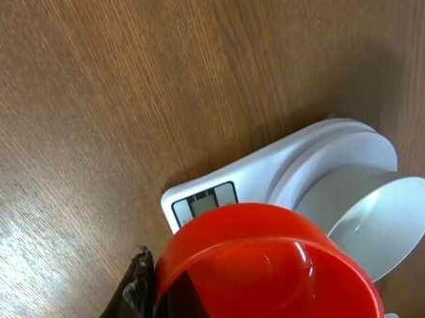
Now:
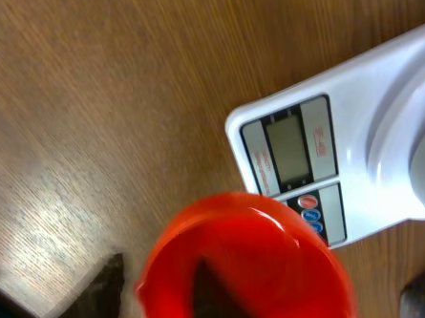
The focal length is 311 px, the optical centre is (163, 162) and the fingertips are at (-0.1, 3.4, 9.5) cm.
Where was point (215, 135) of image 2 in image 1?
[153, 206]
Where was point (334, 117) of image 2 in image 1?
[238, 196]
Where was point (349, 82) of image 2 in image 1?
[246, 174]
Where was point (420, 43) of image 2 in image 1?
[292, 147]
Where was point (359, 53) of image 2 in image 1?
[254, 151]
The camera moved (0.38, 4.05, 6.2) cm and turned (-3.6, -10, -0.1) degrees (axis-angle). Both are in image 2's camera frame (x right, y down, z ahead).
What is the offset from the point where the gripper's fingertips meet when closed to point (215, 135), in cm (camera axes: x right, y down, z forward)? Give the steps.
In image 1: (153, 206)
Lens distortion: small
Corrected for the turn = (153, 206) rotated by (3.6, 10, 0.1) degrees = (207, 187)
Disparity in y = 187 − 135 = 52 px
Pixels from centre = 187 − 162 = 25 px
Depth = (focal length × move down − pixels from centre × move ahead) ÷ disparity = (311 × 4.05 − 25 × 6.2) ÷ 52 = (1259.55 − 155) ÷ 52 = 1104.55 ÷ 52 = 21.2 cm
Right of the camera = (x − centre x) × depth ÷ focal length = (215 − 163) × 21.2 ÷ 311 = 3.5 cm
Down from the camera = (y − centre y) × depth ÷ focal length = (135 − 162) × 21.2 ÷ 311 = -1.8 cm
From the fingertips = (right, down, depth) − fingertips = (3.5, -1.8, 21.2) − (-0.1, 3.4, 9.5) = (3.6, -5.2, 11.7) cm
If I closed now, would that point be between the fingertips? no
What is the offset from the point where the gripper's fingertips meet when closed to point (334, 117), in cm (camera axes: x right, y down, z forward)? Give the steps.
In image 1: (238, 196)
Lens distortion: small
Corrected for the turn = (238, 196) rotated by (3.6, 10, 0.1) degrees = (298, 178)
Disparity in y = 178 − 117 = 61 px
Pixels from centre = 178 − 162 = 16 px
Depth = (focal length × move down − pixels from centre × move ahead) ÷ disparity = (311 × 4.05 − 16 × 6.2) ÷ 61 = (1259.55 − 99.2) ÷ 61 = 1160.35 ÷ 61 = 19.0 cm
Right of the camera = (x − centre x) × depth ÷ focal length = (334 − 163) × 19.0 ÷ 311 = 10.4 cm
Down from the camera = (y − centre y) × depth ÷ focal length = (117 − 162) × 19.0 ÷ 311 = -2.7 cm
From the fingertips = (right, down, depth) − fingertips = (10.4, -2.7, 19.0) − (-0.1, 3.4, 9.5) = (10.5, -6.1, 9.5) cm
If I closed now, would that point be between the fingertips? no
